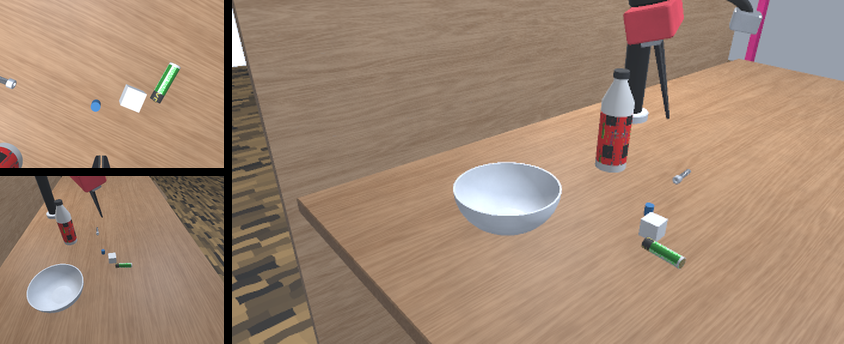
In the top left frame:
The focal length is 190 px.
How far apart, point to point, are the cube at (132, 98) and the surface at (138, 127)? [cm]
6.6 centimetres
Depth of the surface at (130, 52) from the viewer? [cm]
31.0 centimetres
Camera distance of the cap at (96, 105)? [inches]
11.8 inches
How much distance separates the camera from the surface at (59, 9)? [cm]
29.7 centimetres
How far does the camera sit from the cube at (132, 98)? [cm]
29.0 centimetres
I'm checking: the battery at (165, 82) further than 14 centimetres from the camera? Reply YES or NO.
YES
